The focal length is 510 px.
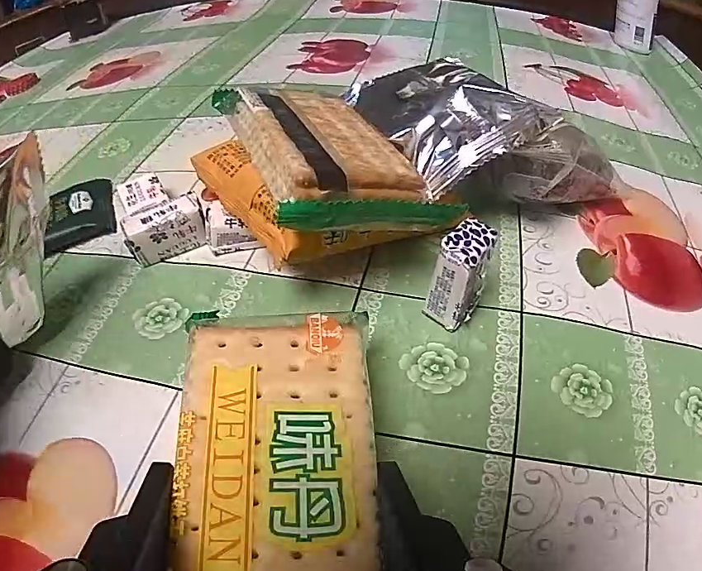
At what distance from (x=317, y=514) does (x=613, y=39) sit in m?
0.59

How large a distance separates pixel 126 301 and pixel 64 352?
0.03 meters

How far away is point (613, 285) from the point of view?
7.50 inches

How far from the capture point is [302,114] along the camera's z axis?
186mm

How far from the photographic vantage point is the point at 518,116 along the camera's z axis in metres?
0.18

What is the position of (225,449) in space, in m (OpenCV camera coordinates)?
(-0.028, 0.037, 0.107)

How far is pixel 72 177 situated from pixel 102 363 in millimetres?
157

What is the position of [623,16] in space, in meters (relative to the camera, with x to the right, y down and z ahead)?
(0.300, -0.290, 0.432)

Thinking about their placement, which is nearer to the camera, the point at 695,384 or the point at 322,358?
the point at 322,358

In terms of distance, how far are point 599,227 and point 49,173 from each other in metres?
0.31

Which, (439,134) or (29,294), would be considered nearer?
(29,294)

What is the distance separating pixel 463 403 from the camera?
0.502 feet

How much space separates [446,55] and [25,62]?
51.1cm

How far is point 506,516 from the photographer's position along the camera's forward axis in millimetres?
126

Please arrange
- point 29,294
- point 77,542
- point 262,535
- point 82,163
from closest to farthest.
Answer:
point 262,535
point 77,542
point 29,294
point 82,163

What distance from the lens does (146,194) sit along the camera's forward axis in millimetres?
215

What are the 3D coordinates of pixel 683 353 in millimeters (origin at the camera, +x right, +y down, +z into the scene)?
(130, 21, 165)

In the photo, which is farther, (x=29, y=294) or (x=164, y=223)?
(x=164, y=223)

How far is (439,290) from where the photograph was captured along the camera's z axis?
166 mm

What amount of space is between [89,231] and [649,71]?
488mm

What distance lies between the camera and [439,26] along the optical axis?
0.45 m

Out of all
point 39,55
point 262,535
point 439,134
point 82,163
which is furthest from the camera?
point 39,55

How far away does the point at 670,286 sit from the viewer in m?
0.19
